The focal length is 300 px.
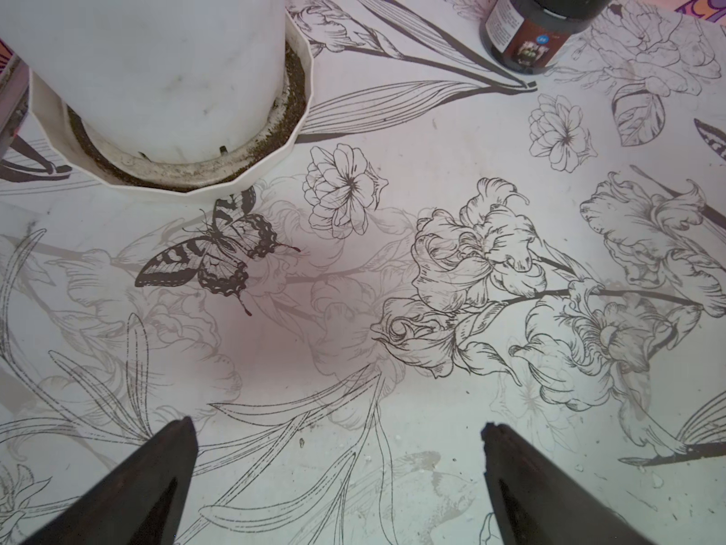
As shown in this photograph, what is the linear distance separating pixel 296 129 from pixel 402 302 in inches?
4.68

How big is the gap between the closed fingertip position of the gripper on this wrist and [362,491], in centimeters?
8.7

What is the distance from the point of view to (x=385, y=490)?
0.163m

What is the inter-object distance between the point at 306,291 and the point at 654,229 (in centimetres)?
25.6

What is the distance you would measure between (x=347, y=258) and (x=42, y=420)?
0.174 m

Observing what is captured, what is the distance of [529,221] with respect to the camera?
0.222 metres

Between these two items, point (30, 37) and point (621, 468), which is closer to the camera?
point (30, 37)

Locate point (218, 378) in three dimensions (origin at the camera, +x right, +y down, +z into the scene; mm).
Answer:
(-79, 53, 160)

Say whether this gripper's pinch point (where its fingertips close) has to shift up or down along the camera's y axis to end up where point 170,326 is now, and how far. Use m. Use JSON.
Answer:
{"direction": "up", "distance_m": 0.021}

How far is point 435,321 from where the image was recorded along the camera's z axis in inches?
7.51

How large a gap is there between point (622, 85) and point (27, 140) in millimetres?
442

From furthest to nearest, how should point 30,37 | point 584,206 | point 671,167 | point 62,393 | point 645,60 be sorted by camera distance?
point 645,60, point 671,167, point 584,206, point 62,393, point 30,37

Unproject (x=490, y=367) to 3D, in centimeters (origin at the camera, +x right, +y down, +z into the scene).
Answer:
(7.5, 5.3, 19.0)

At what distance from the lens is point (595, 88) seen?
266 mm

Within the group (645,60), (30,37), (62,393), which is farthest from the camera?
(645,60)

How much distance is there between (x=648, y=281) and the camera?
226 mm

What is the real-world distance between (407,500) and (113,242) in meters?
0.211

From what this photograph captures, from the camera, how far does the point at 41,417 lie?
14.1 centimetres

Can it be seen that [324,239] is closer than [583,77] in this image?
Yes

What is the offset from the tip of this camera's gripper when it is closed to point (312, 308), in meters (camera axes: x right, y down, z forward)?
(-0.023, -0.029, 0.083)

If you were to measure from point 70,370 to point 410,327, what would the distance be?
0.184 metres

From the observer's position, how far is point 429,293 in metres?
0.195

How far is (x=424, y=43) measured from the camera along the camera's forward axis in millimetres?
247

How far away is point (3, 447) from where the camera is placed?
0.443ft

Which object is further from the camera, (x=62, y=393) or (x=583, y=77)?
(x=583, y=77)

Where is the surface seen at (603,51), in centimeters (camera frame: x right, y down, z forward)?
(20.9, -18.1, 28.0)

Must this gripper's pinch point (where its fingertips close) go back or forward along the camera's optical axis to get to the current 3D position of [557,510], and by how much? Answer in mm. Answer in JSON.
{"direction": "back", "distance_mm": 24}
